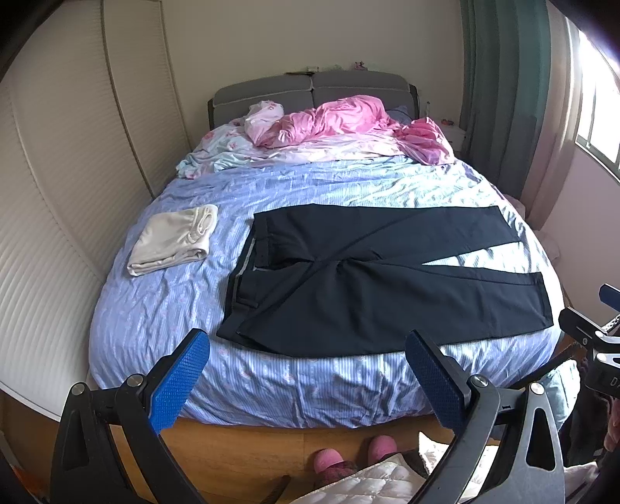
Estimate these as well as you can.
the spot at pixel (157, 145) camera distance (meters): 1.64
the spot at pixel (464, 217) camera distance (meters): 0.70
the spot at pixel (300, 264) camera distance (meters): 0.59
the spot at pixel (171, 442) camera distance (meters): 0.68
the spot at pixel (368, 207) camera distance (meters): 0.75
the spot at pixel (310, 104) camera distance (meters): 1.70
